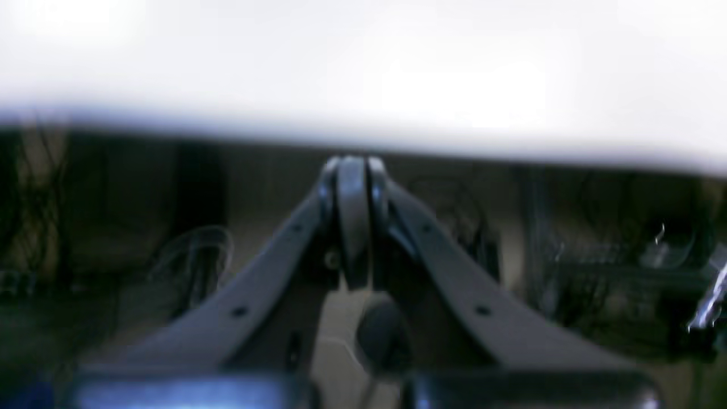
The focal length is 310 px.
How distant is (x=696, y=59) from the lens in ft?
0.754

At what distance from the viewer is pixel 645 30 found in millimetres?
218

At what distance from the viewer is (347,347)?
0.817 m

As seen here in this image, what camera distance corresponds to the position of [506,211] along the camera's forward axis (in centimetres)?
79.3
